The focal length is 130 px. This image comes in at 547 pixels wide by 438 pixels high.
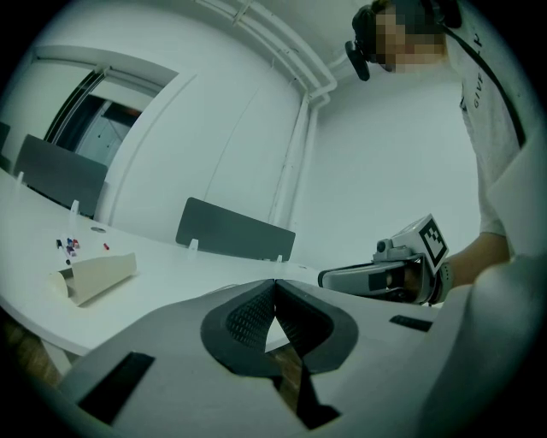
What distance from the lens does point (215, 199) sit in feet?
2.571

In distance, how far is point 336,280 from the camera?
0.136m

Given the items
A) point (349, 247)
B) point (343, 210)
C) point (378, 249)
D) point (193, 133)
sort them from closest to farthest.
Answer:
point (378, 249)
point (193, 133)
point (349, 247)
point (343, 210)

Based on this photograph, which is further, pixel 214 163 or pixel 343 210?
pixel 343 210

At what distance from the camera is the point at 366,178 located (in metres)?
0.982

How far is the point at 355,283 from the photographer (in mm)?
125

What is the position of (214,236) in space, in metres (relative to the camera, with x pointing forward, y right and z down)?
(0.667, -0.324, 0.102)

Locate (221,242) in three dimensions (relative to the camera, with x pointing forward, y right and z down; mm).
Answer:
(693, -296, 139)

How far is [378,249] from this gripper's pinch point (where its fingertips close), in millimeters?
180

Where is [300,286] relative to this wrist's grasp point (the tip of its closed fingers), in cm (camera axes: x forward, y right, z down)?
(-1.5, 1.3, 0.1)

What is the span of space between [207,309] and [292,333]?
0.217 ft

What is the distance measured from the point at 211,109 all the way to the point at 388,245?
1160 millimetres

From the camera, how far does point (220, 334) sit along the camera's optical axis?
0.132ft

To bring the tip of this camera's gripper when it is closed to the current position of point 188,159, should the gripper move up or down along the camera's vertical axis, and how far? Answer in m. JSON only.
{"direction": "up", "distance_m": 0.405}

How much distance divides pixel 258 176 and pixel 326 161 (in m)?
0.798

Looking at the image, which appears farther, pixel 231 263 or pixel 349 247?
pixel 349 247

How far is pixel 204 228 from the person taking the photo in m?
0.630

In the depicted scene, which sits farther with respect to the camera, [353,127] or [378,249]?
[353,127]

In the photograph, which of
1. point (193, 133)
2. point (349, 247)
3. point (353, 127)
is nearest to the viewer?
point (193, 133)

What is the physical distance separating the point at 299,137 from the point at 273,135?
1.081 ft

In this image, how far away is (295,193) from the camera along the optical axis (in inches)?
48.71

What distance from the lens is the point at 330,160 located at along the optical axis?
1252mm

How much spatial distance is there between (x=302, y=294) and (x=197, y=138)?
960mm

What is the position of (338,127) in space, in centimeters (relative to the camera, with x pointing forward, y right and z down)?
(131.5, 78.7, -111.5)

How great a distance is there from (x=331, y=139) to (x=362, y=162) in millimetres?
525

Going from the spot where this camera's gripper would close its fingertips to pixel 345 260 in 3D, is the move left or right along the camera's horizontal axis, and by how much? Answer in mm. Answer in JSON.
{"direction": "right", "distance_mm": 559}

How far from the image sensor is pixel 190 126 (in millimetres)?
631
